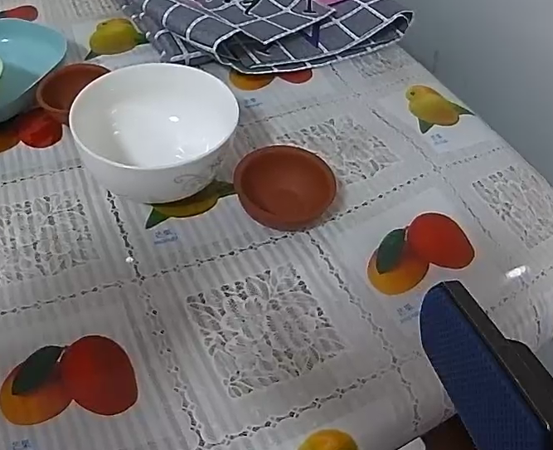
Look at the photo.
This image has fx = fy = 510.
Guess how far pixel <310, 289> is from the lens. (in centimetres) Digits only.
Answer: 34
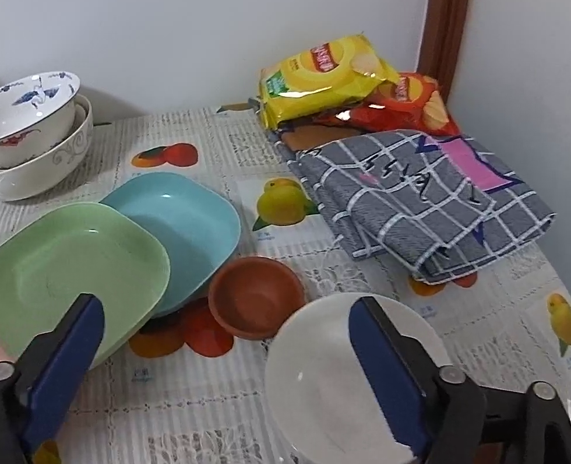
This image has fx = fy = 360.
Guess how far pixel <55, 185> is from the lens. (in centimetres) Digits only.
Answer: 34
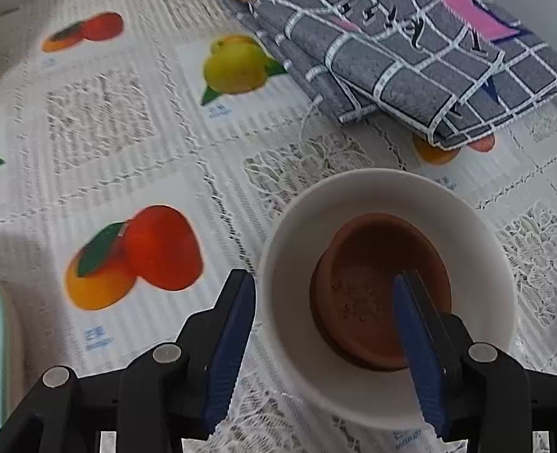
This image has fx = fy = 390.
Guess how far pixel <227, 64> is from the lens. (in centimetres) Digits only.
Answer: 28
